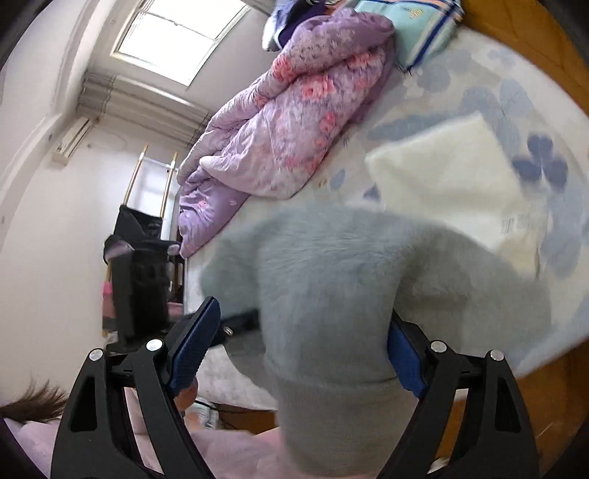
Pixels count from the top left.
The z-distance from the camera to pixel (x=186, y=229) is 52.7 in.
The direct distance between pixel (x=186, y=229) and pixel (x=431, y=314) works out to 56.9 in.
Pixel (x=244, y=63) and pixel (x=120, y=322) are 138.8 in apart.
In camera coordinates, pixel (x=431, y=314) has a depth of 4.3 in.
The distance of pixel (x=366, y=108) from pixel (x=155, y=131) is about 146.5 in.
